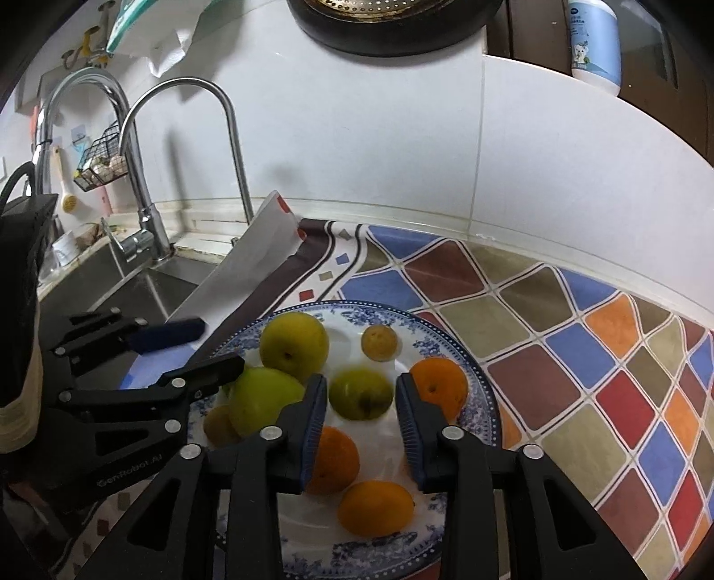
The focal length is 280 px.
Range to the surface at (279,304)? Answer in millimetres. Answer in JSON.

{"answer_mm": 266}

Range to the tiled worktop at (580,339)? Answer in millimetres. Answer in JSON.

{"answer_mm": 211}

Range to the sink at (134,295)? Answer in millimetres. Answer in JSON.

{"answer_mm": 334}

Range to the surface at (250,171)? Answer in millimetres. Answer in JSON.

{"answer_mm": 340}

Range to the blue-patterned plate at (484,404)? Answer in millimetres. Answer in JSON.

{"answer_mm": 159}

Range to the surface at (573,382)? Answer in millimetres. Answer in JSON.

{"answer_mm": 175}

